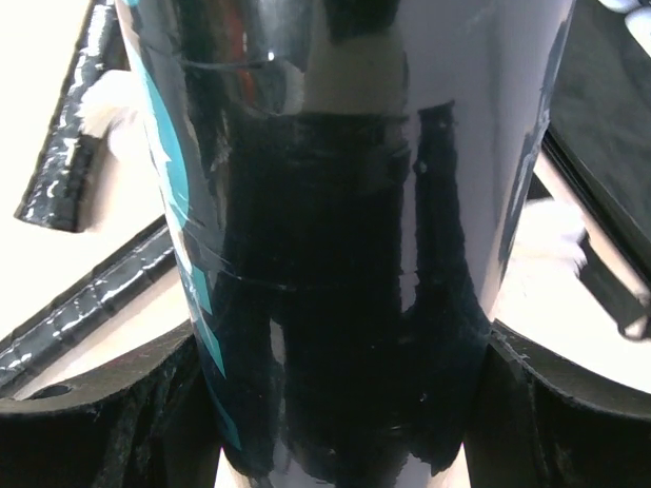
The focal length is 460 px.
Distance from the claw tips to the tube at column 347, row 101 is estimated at 9.9cm.
